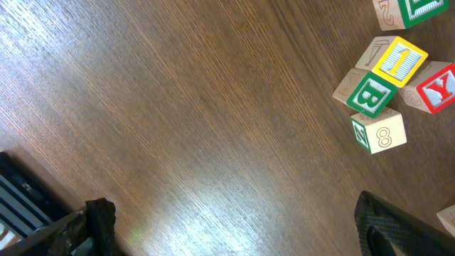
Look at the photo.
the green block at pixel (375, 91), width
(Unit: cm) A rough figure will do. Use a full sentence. Measured across, the green block at pixel (375, 91) comes to 3 centimetres.
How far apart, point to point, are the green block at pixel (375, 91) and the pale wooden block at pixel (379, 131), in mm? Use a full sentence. A straight line from the green block at pixel (375, 91) to the pale wooden block at pixel (379, 131) would be 37 millimetres long.
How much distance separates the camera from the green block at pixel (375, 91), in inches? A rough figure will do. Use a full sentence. The range from the camera to the green block at pixel (375, 91) is 7 inches.
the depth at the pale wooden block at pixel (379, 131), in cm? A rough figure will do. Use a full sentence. From the lens, the pale wooden block at pixel (379, 131) is about 20 centimetres away.
